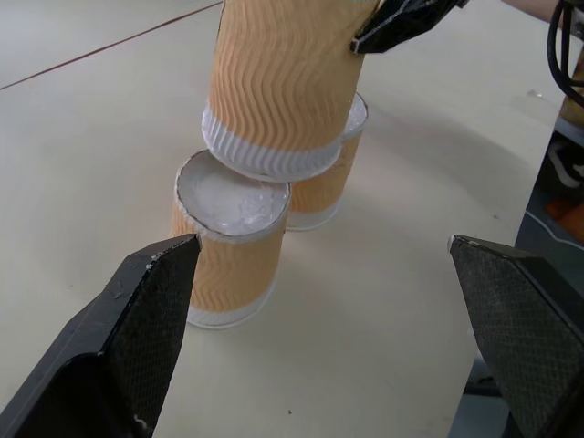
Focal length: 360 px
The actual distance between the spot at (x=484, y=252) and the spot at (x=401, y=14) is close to 9 centimetres.
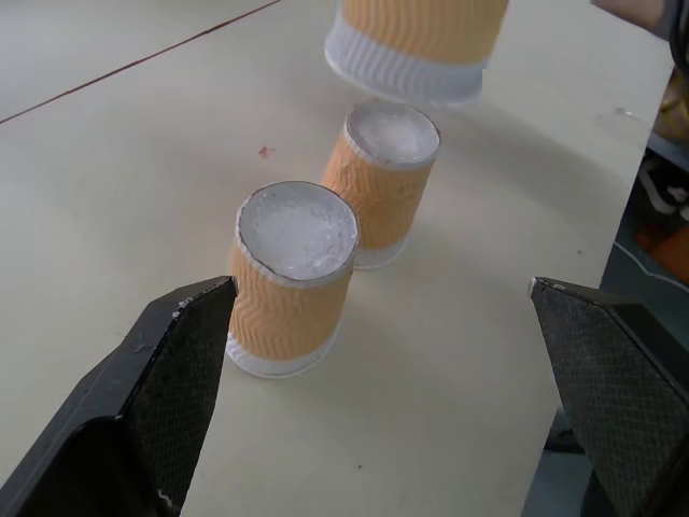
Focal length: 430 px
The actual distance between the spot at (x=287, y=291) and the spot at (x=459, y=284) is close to 15 centimetres.
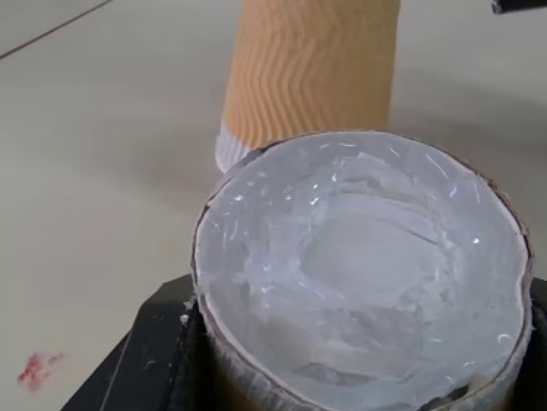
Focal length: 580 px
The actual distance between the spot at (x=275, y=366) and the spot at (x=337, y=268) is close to 2 centimetres.
